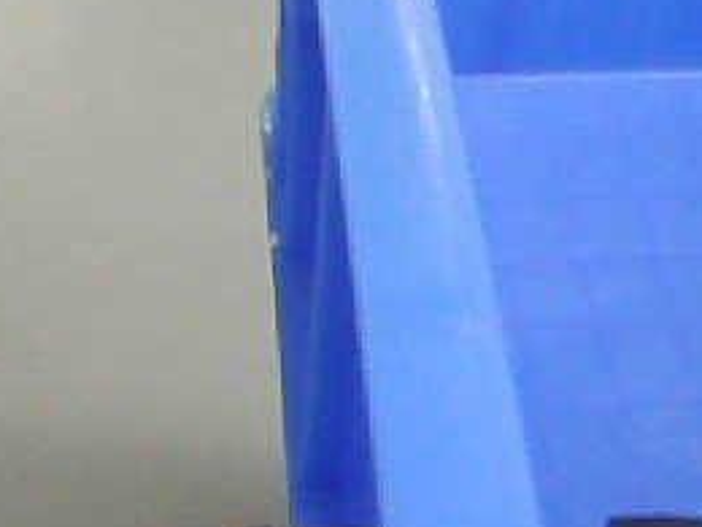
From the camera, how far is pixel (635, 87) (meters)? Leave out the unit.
0.390

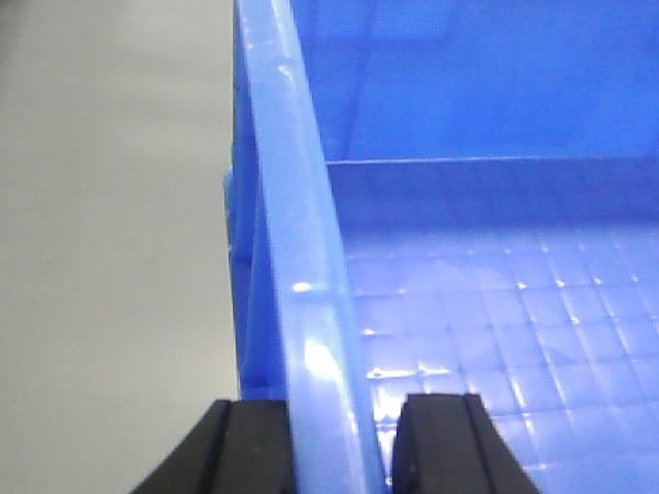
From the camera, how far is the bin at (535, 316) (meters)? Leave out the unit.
0.349

